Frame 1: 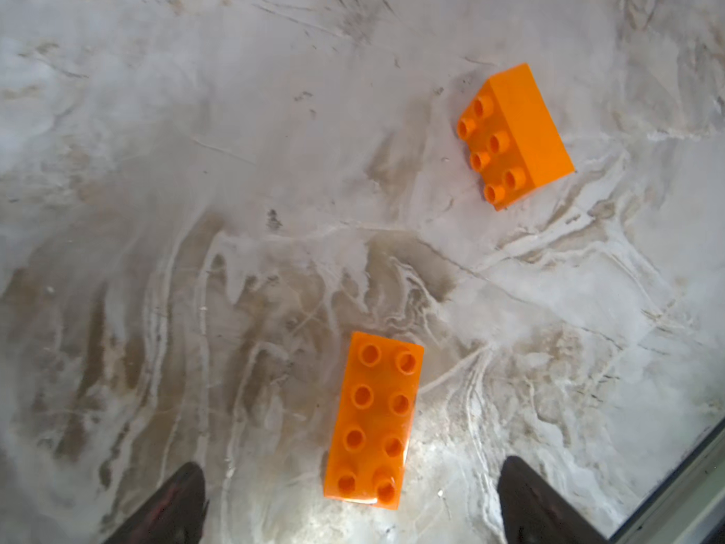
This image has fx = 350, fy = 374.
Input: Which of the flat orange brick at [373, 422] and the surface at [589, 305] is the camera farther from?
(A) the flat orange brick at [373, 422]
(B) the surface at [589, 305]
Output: B
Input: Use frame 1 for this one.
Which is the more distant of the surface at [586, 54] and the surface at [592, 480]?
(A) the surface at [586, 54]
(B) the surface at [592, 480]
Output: A
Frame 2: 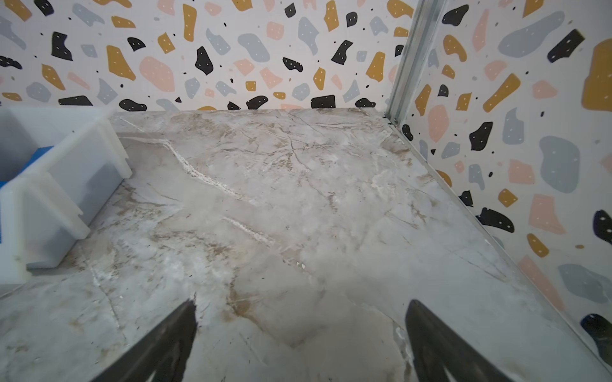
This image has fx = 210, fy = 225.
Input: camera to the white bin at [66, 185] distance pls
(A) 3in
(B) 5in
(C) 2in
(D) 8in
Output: D
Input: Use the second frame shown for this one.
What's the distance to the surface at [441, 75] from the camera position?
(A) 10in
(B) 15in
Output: B
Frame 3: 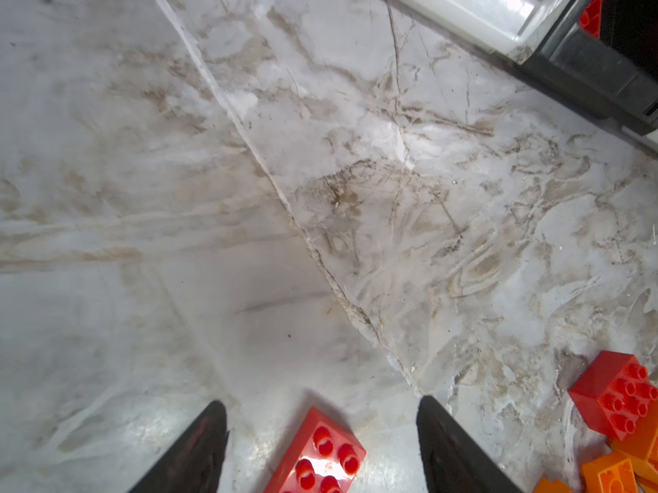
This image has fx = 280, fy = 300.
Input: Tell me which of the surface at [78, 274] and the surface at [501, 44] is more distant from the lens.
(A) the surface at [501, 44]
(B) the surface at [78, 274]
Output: A
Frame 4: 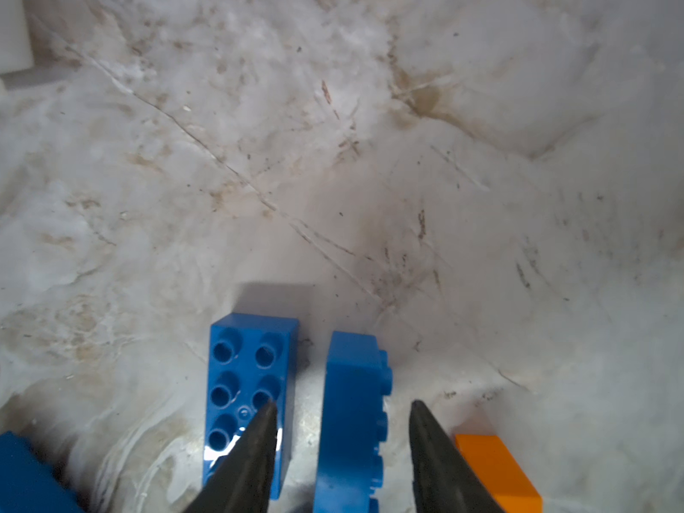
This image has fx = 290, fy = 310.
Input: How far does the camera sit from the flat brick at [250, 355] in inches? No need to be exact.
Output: 4in
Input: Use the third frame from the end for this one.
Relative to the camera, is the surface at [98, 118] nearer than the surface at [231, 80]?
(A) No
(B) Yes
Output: B
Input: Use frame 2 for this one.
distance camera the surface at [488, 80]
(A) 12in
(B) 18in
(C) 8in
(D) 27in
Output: A
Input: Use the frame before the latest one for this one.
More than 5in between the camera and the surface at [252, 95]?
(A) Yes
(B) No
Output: A
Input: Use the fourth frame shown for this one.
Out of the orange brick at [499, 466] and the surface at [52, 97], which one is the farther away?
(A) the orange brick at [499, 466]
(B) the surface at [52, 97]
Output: B
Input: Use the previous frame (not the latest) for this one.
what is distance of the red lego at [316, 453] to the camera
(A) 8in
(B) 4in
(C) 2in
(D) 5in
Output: D
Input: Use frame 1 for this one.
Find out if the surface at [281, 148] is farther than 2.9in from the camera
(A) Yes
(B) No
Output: A
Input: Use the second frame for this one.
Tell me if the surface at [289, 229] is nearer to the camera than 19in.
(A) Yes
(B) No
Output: A
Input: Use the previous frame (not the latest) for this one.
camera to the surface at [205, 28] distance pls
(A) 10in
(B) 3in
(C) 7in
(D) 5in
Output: C
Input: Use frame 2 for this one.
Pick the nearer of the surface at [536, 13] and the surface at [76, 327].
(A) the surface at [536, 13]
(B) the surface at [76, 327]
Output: B
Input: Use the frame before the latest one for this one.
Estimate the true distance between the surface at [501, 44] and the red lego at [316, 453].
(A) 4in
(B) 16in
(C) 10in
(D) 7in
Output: C
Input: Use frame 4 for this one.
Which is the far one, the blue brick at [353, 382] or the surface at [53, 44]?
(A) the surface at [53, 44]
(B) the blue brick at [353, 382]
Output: A
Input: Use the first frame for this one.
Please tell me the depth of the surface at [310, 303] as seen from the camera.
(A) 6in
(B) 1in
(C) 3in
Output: A
